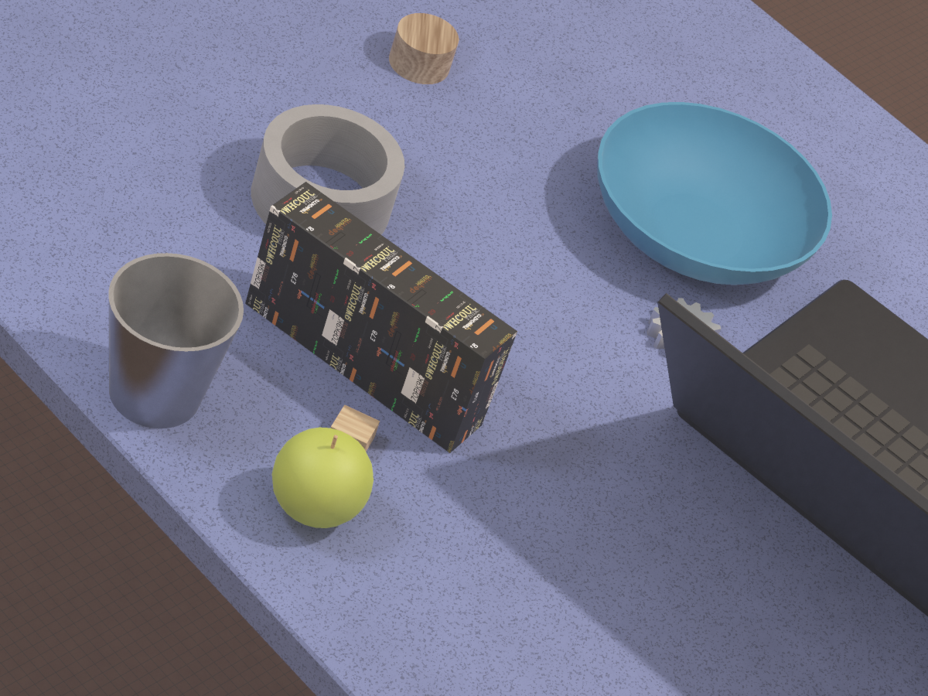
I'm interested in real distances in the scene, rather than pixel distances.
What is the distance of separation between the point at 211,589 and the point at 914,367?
814 millimetres

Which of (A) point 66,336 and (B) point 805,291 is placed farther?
(B) point 805,291

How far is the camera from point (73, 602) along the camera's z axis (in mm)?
2260

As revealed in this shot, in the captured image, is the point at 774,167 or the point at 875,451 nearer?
the point at 875,451

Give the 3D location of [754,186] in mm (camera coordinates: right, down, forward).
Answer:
(220, -122, 1855)

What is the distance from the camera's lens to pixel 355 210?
5.534 ft

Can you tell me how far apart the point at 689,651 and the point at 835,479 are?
0.143m

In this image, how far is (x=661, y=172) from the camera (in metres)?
1.848

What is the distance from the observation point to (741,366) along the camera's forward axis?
1.478 meters

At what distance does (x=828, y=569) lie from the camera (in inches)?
63.78

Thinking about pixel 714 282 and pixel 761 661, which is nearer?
pixel 761 661

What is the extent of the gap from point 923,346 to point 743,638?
1.074ft

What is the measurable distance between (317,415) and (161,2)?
16.46 inches

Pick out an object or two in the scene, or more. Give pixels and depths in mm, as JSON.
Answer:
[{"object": "box", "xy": [379, 316], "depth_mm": 1582}]

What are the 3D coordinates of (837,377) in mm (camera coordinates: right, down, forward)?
(264, 21, 1733)

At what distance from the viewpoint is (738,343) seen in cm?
175.0

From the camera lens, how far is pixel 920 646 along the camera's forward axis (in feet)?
5.226

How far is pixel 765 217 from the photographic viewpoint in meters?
1.841
